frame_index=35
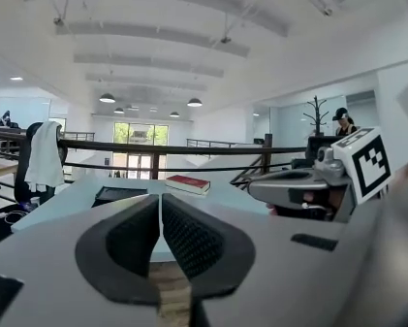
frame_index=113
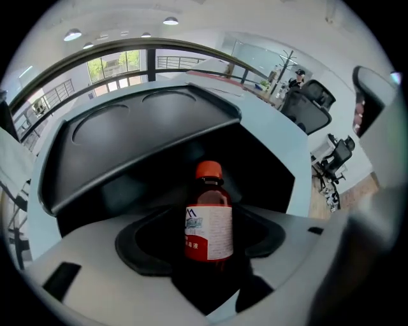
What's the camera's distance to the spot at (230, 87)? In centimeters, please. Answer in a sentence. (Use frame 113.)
The photo places the spot at (230, 87) at a depth of 39 cm.
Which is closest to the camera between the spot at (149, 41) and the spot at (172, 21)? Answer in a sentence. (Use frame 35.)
From the camera's viewpoint, the closer of the spot at (149, 41) and the spot at (172, 21) is the spot at (172, 21).
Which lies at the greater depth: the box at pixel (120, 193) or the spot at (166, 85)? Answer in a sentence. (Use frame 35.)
Of the two, the box at pixel (120, 193) and the spot at (166, 85), the farther is the spot at (166, 85).
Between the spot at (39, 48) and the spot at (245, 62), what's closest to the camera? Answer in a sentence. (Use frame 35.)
From the camera's viewpoint, the closer of the spot at (39, 48) and the spot at (245, 62) is the spot at (39, 48).
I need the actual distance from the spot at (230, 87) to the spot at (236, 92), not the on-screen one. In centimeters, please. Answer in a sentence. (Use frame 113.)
The segment joining the spot at (230, 87) and the spot at (236, 92) has a length of 4 cm.
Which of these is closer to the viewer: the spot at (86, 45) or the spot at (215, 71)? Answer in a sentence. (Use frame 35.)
For the spot at (86, 45) versus the spot at (215, 71), closer to the camera is the spot at (86, 45).
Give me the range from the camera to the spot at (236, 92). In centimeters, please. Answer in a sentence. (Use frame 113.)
Seen from the camera, the spot at (236, 92) lies at a depth of 40 cm.
